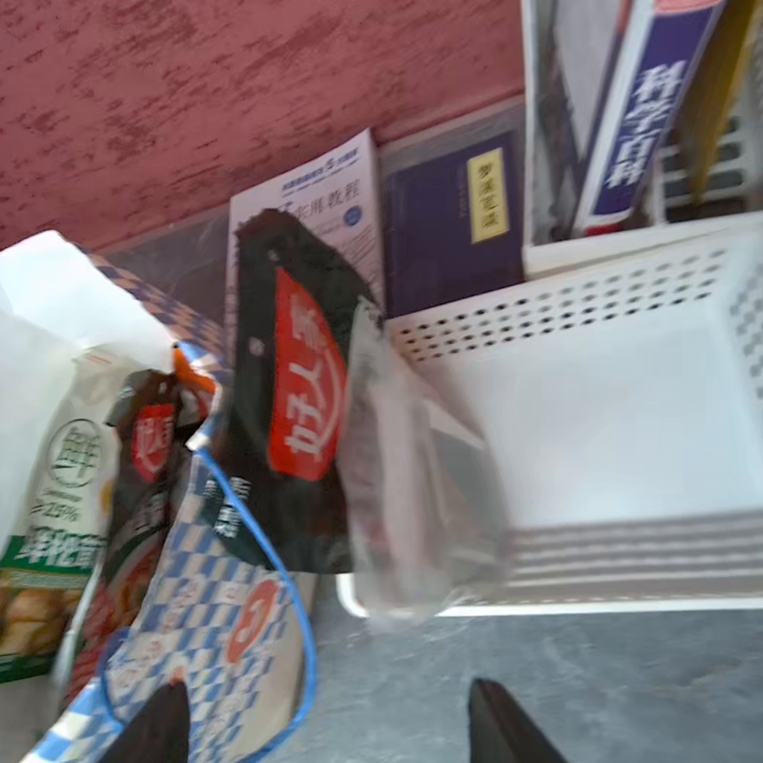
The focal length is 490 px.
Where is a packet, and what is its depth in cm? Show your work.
Location: (295, 398)
Edge pixels: (281, 556), (306, 229)
Size in the image = √((306 − 281)² + (556 − 229)²) = 328 px
True size ≈ 16.9 cm
Distance from the camera = focal length × true size / size in the image = 490 × 16.9 / 328 = 25.2 cm
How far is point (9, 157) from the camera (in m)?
0.622
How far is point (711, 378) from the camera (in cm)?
35.8
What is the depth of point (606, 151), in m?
0.305
